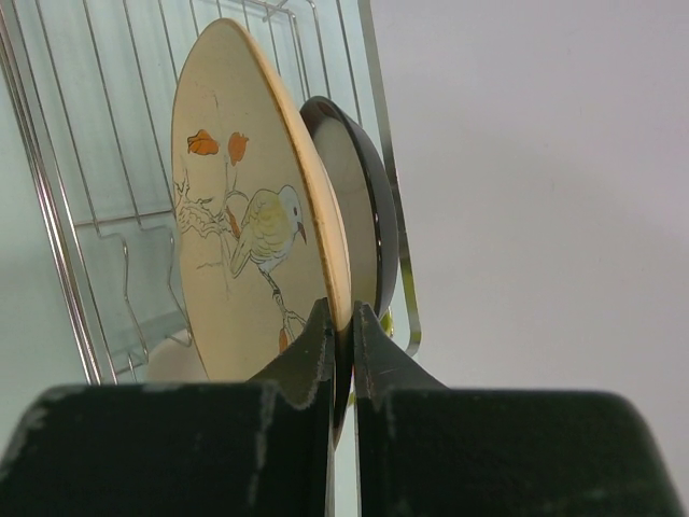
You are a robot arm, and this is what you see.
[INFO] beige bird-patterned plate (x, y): (238,215)
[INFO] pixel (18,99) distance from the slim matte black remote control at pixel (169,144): no slim matte black remote control in this image
